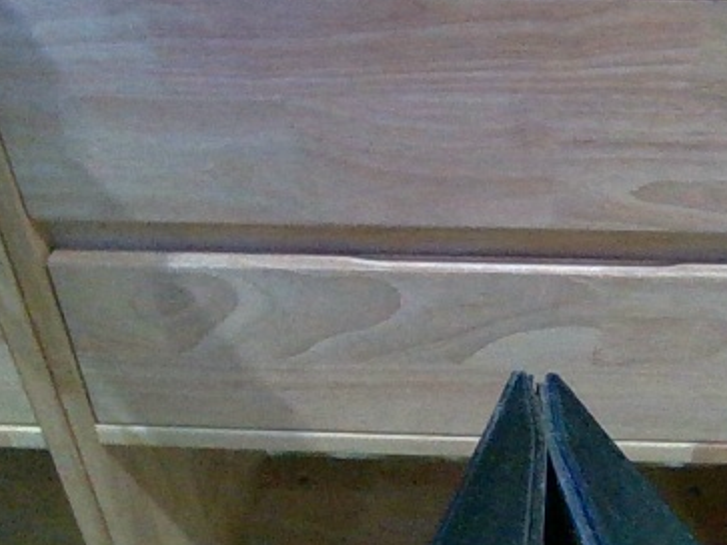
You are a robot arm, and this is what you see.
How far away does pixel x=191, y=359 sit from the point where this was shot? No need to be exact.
Somewhere near 21 inches.
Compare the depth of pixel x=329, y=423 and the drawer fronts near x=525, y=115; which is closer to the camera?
The drawer fronts near x=525, y=115 is closer.
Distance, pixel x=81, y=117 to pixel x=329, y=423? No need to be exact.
Somewhere around 10 inches.
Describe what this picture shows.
A close view of pale wooden furniture with wide flat panels and a vertical post on the left, with dark gripper fingers poking in at the lower right.
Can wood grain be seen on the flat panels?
Yes, the panels show clear wood grain.
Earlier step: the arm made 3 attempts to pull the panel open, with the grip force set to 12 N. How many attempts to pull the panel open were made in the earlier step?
The arm made 3 attempts.
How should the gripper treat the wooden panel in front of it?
Approach slowly and avoid scratching the wood.
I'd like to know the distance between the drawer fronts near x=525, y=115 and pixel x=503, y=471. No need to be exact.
Around 13 inches.
